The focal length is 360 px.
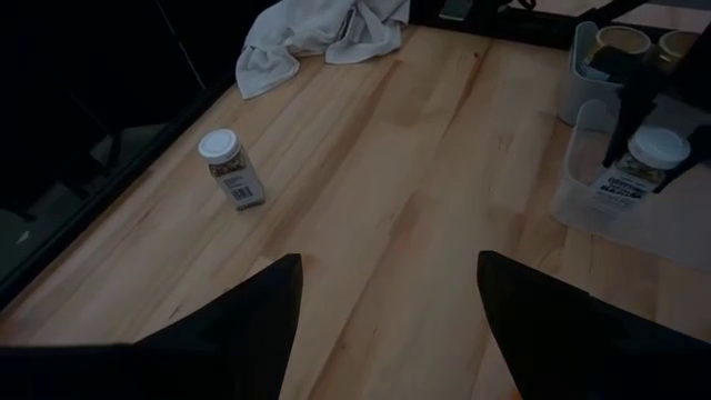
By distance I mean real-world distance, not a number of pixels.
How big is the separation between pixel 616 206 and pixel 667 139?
8.1 cm

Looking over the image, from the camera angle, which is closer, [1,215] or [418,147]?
[418,147]

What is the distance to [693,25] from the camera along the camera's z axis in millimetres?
605

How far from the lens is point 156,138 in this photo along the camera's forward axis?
0.566 m

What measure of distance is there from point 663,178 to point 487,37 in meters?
0.421

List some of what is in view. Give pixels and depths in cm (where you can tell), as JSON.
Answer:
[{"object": "jar", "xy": [637, 168], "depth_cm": 33.6}, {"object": "grey tray", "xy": [588, 67]}]

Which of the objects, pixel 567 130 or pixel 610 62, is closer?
pixel 610 62

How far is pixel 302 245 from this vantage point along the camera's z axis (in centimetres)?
44.7

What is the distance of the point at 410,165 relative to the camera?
1.641 feet

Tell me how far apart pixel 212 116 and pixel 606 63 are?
21.58 inches

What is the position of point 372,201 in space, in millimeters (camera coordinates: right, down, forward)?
(19, -3, 473)

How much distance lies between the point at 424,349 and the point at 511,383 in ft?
0.280

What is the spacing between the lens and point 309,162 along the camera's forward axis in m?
0.522

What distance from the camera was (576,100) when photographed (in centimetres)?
47.5

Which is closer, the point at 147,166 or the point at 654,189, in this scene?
the point at 654,189

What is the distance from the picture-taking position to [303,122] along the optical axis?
0.570m

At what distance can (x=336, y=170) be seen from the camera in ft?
1.668

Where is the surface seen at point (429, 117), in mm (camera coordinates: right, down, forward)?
(109, -132, 549)
